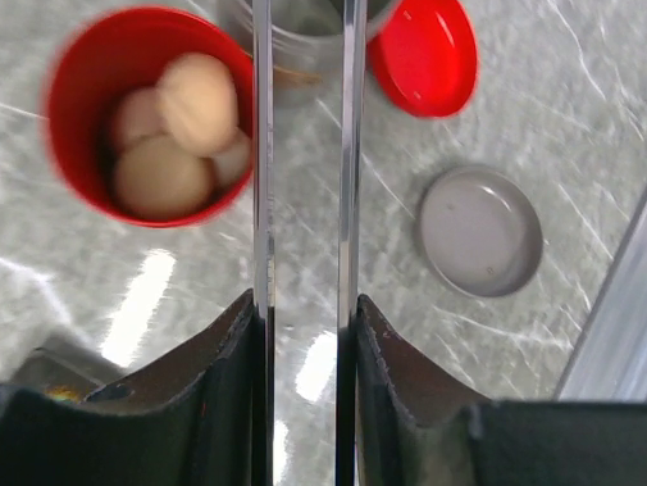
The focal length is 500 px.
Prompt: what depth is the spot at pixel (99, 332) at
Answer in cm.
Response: Approximately 38.1 cm.

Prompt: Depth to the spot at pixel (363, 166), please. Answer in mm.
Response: 417 mm or so.

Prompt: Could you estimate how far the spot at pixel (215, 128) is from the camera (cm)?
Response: Its depth is about 27.9 cm.

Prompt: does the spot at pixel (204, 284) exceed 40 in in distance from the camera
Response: no

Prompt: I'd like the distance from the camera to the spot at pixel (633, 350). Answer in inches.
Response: 18.8 in, roughly.

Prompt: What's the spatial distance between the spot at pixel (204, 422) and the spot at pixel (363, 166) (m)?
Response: Approximately 0.361 m.

